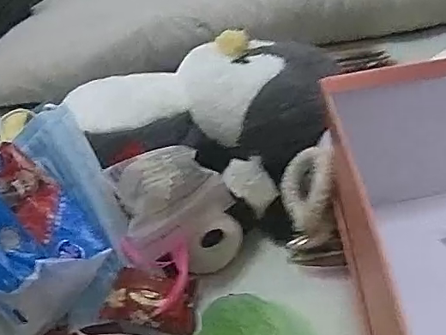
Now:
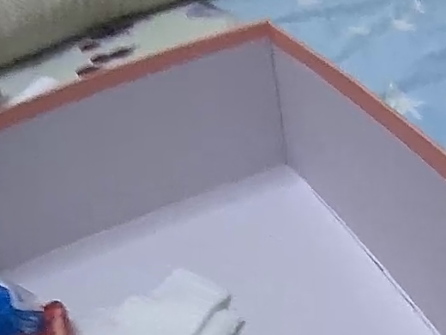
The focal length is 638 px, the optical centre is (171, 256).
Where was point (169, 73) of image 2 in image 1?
out of view
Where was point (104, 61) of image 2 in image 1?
out of view
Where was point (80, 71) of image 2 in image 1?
out of view
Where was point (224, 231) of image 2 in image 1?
out of view
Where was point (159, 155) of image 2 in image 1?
out of view
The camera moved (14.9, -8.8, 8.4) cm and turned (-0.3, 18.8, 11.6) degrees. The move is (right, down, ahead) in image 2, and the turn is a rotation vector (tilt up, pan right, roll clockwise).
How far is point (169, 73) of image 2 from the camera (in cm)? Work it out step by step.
Match in image 1: out of view, so can't triangulate
Estimated depth ≈ 40.0 cm
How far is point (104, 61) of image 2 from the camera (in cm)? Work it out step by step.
Match in image 1: out of view, so can't triangulate
Estimated depth ≈ 64.6 cm
